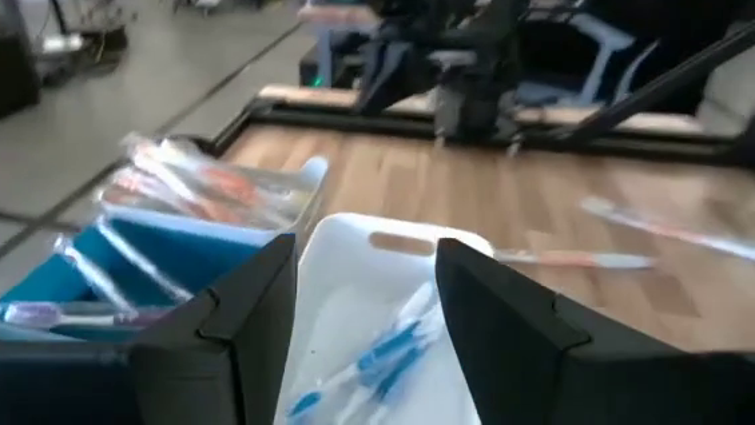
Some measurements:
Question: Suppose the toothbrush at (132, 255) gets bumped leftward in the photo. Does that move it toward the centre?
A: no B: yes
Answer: A

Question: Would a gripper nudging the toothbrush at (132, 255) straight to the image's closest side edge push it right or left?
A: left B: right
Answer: A

